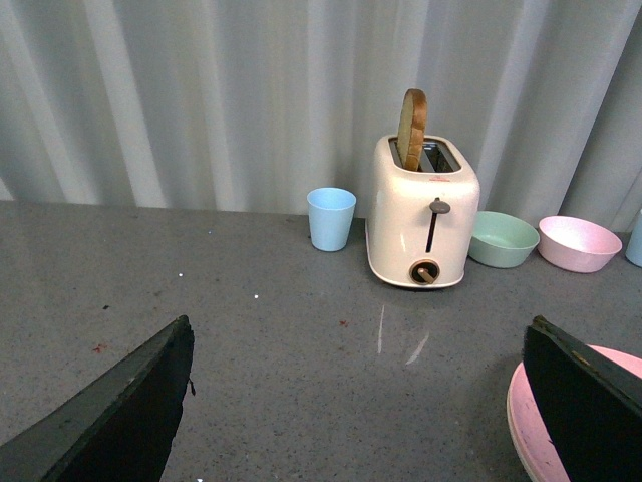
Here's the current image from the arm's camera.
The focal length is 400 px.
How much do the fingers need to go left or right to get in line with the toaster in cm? 11.7 to the right
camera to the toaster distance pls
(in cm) 50.6
